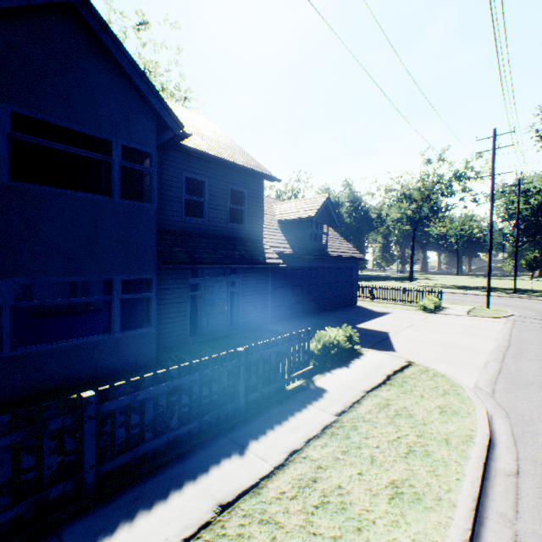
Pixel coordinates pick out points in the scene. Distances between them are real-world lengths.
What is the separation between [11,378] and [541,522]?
8910mm

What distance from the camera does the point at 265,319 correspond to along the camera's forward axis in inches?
506

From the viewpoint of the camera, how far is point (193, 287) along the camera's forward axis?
33.6ft

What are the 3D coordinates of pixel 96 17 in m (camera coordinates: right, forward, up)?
(-3.89, 6.03, 5.64)

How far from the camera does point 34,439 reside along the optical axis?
3.05 m

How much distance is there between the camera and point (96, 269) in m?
6.69

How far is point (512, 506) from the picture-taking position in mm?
3359

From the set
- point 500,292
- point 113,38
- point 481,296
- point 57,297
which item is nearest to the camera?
point 113,38

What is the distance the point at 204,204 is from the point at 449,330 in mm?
11776

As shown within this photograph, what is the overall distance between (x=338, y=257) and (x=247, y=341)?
907cm

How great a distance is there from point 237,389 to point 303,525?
252cm

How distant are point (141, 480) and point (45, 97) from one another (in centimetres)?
760

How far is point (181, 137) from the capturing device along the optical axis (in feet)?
25.6

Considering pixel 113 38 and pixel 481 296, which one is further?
pixel 481 296

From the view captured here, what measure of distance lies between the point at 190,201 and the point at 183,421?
26.1 ft

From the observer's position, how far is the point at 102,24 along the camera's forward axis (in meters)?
6.10

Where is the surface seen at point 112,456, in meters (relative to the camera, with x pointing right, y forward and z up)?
(-2.41, 4.11, -2.81)

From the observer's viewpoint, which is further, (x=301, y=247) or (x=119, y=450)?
(x=301, y=247)

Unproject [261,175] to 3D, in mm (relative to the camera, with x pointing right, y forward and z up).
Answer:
(-425, 11812, 4153)

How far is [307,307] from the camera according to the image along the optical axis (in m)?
15.5

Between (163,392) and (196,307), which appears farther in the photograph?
(196,307)

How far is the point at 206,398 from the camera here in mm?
4715

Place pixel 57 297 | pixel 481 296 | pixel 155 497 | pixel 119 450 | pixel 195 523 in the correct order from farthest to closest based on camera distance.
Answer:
1. pixel 481 296
2. pixel 57 297
3. pixel 119 450
4. pixel 155 497
5. pixel 195 523
